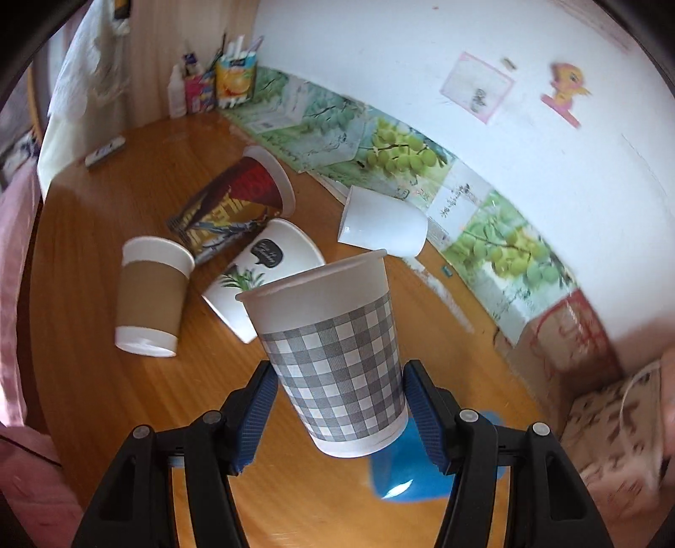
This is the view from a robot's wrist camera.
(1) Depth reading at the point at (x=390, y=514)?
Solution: I'd estimate 15.9 centimeters.
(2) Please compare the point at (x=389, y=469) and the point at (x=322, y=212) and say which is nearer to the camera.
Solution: Looks like the point at (x=389, y=469).
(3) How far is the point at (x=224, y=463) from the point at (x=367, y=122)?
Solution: It's about 41.8 centimeters.
